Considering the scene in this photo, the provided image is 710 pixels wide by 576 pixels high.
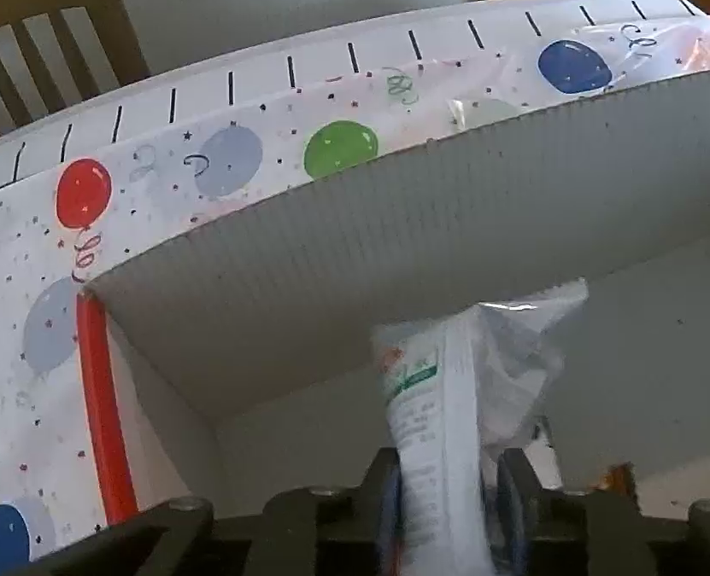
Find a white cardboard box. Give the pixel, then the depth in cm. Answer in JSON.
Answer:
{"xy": [468, 211], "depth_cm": 19.8}

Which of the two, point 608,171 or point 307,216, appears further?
point 608,171

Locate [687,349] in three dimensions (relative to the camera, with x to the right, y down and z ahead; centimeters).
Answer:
(13.4, 2.5, 23.3)

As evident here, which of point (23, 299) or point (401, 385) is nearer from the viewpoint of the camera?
point (401, 385)

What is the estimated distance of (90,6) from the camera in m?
0.543

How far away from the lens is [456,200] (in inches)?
7.60

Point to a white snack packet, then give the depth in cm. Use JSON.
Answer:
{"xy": [447, 416], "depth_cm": 13.0}

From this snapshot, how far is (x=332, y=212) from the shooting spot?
0.597 feet

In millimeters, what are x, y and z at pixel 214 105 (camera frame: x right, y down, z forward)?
(-84, -105, 354)

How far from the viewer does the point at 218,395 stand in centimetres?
23.6

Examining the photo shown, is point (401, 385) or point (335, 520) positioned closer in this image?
point (335, 520)

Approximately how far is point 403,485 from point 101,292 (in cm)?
10.2

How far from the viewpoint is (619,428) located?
22.2 centimetres

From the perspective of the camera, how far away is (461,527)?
11.7 cm

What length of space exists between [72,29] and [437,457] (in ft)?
2.126

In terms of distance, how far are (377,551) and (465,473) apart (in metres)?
0.033

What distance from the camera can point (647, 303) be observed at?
24.6cm

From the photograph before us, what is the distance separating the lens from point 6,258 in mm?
324
